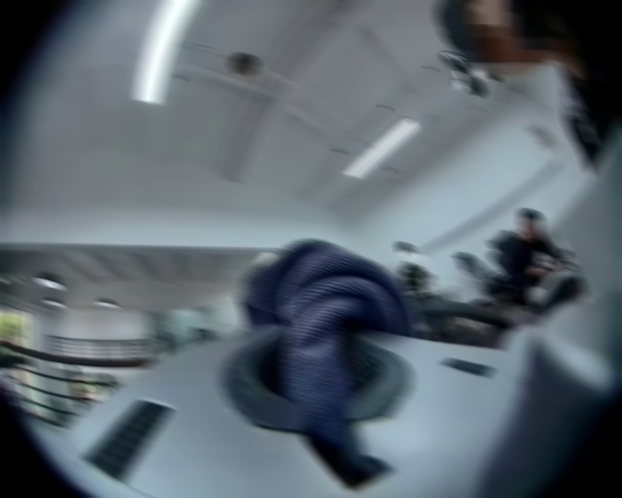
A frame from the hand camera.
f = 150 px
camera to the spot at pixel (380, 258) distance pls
3.22 m
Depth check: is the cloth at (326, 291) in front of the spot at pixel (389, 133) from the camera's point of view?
yes
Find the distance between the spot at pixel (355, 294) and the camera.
0.08 m
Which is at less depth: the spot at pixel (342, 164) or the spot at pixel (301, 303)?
the spot at pixel (301, 303)
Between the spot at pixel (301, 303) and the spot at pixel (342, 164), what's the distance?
3.05 m
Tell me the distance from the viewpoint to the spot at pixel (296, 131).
1.88 m
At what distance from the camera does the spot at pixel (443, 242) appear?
2.34 m
